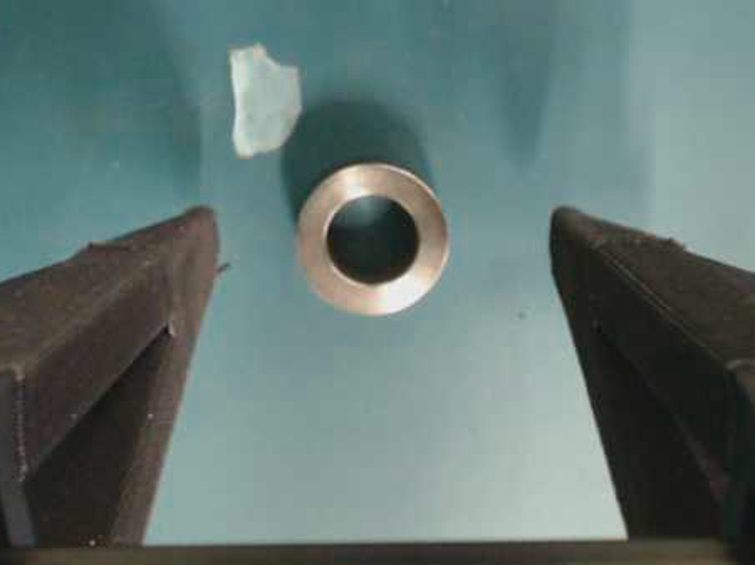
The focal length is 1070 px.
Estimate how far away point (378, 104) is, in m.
0.18
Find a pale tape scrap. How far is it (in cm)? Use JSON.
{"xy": [264, 98], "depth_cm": 18.1}
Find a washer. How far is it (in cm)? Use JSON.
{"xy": [374, 238], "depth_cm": 18.5}
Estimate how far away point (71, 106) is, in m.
0.18
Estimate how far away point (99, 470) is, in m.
0.12
